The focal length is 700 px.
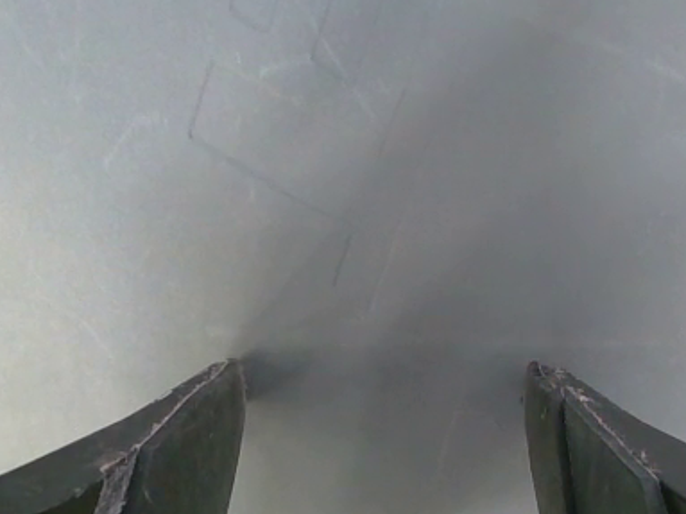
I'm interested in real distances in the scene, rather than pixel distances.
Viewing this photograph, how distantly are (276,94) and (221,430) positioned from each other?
68mm

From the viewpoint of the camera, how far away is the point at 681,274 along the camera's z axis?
0.147 meters

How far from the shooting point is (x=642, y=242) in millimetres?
146

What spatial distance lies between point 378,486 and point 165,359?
0.181ft

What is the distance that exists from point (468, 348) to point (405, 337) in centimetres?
1.4

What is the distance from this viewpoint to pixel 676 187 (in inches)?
5.68

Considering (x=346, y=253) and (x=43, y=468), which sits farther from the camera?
(x=346, y=253)

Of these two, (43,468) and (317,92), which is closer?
(43,468)

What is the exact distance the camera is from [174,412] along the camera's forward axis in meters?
0.114

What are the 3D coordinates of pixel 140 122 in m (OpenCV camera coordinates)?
(-0.041, -0.027, 0.148)

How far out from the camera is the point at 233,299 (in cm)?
15.2

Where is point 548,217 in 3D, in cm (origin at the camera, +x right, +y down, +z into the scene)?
(4.4, -0.8, 14.7)

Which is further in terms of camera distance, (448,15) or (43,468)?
(448,15)

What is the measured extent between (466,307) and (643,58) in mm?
63

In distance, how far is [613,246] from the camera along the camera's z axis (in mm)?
147

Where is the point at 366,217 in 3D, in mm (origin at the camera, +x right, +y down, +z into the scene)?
(5, -8, 149)

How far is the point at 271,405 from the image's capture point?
0.509 feet

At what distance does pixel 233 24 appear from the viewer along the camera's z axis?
0.145 m

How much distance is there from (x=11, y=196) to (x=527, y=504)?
0.429ft

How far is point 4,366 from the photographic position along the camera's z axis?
0.157m

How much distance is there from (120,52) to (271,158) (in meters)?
0.036
